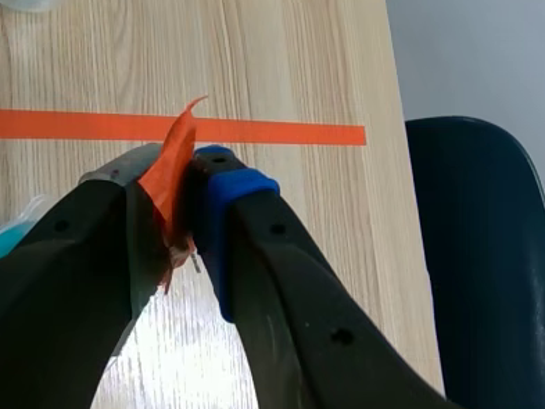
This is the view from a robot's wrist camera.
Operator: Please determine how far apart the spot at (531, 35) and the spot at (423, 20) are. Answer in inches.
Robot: 8.1 in
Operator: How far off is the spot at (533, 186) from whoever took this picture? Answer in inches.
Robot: 23.0 in
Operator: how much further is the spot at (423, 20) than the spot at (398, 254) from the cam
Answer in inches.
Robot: 21.0 in
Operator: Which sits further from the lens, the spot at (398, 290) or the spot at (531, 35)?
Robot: the spot at (531, 35)
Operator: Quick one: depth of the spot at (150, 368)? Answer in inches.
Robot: 15.8 in
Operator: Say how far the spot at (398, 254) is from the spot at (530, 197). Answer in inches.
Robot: 6.0 in
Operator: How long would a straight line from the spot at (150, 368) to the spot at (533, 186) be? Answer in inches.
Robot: 16.9 in
